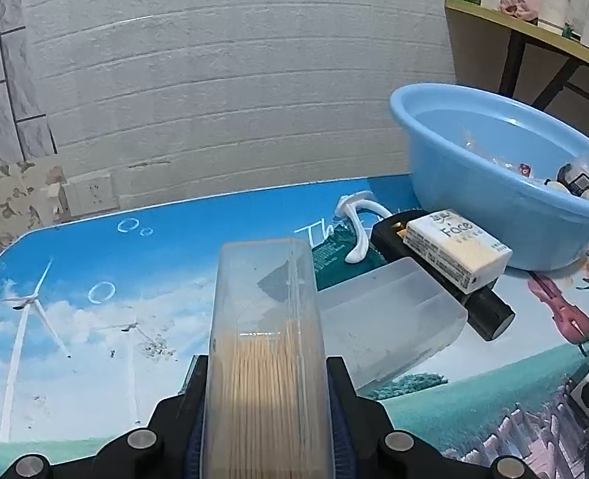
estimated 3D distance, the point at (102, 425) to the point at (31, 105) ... 681 mm
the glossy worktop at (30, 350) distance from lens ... 200 mm
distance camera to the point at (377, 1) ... 682 mm
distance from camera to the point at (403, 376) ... 204 mm
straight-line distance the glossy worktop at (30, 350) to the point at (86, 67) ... 591 mm
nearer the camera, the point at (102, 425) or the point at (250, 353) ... the point at (250, 353)
